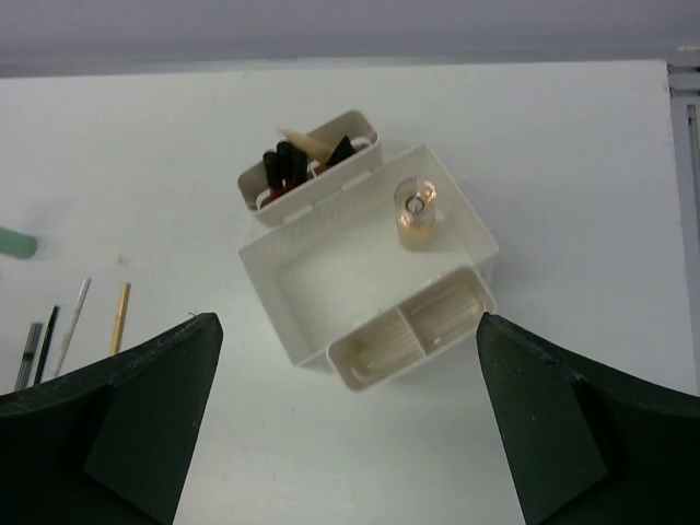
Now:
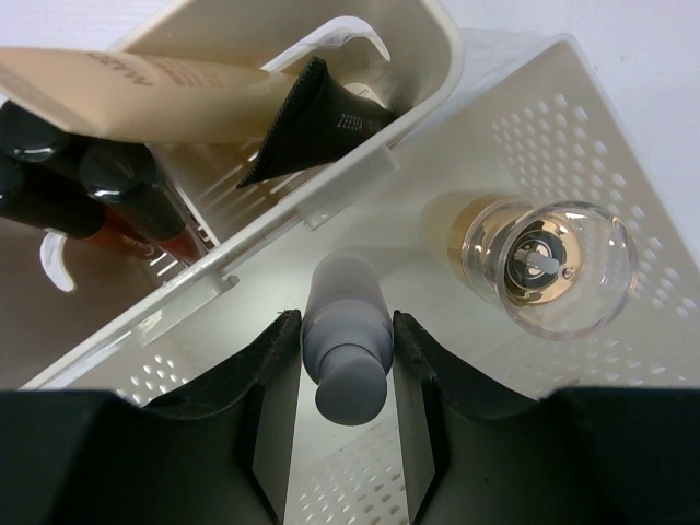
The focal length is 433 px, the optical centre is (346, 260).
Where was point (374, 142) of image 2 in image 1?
[358, 154]
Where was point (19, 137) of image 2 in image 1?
[280, 148]
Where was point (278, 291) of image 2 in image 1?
[330, 260]
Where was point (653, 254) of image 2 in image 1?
[467, 215]
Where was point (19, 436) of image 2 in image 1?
on the gripper
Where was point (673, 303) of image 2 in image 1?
[479, 236]
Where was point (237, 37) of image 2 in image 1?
[329, 137]
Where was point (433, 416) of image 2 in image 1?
on the gripper
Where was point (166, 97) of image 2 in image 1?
[312, 142]
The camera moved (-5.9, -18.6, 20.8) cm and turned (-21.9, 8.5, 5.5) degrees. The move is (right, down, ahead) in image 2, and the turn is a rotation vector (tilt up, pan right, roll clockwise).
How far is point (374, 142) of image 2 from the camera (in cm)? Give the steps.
In image 1: (358, 154)
Lens distortion: small
Corrected for the turn = (358, 154) rotated by (21.9, -8.5, -5.5) degrees = (267, -50)
Shift in y = -50 - 142 = -192 px
Pixels from centre = -50 - 260 = -310 px
Depth = (focal length · move down - pixels from centre · move ahead) / shift = (433 · (-18.6) - (-310) · 20.8) / (-192) = (-8053.8 - (-6448)) / (-192) = -1605.8 / (-192) = 8.4 cm
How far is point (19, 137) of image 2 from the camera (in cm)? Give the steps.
In image 1: (280, 148)
Lens distortion: small
Corrected for the turn = (280, 148) rotated by (21.9, -8.5, -5.5) degrees = (168, -56)
Shift in y = -56 - 137 = -193 px
Pixels from centre = -56 - 260 = -316 px
Depth = (focal length · move down - pixels from centre · move ahead) / shift = (433 · (-18.6) - (-316) · 20.8) / (-193) = (-8053.8 - (-6572.8)) / (-193) = -1481 / (-193) = 7.7 cm
